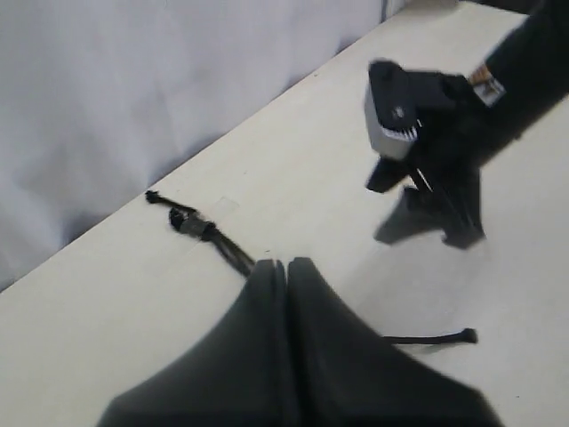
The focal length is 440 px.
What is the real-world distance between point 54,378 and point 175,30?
41.1 centimetres

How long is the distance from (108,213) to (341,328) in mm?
567

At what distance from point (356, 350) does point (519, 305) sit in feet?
1.497

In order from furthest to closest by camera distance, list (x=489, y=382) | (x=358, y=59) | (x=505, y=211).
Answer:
(x=358, y=59), (x=505, y=211), (x=489, y=382)

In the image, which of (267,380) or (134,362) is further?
(134,362)

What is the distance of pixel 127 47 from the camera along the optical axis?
508 millimetres

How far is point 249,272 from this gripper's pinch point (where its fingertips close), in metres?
0.389

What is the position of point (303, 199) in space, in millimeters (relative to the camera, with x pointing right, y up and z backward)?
(27, -8, -585)

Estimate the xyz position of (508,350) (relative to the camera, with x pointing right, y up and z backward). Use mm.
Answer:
(216, -149, -422)

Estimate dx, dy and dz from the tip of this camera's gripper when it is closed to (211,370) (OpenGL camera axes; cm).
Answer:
(-1.2, 0.6, 5.5)

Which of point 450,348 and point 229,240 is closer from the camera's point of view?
point 450,348

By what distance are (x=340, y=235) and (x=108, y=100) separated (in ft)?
1.048

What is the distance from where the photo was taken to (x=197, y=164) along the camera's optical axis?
0.653 metres

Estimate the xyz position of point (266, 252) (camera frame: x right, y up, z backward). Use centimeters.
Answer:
(-2.0, -7.1, -52.5)

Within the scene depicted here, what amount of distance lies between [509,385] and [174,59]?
0.517 metres

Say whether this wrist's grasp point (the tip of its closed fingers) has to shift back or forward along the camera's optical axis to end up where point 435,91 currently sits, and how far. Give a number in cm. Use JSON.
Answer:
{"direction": "forward", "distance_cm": 19.3}

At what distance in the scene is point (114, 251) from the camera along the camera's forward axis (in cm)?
54.5

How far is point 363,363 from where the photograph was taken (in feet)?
0.221

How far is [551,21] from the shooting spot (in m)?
0.260

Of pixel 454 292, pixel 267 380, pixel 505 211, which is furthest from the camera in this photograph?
pixel 505 211

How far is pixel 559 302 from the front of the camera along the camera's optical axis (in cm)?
45.4

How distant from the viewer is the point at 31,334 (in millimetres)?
469

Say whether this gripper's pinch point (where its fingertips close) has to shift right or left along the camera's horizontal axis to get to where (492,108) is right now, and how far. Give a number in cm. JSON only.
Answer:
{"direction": "right", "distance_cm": 14.3}

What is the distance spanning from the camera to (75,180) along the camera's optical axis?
0.531 m

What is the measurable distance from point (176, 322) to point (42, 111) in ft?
0.863

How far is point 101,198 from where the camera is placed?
57.4 cm

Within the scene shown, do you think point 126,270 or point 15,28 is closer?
point 15,28
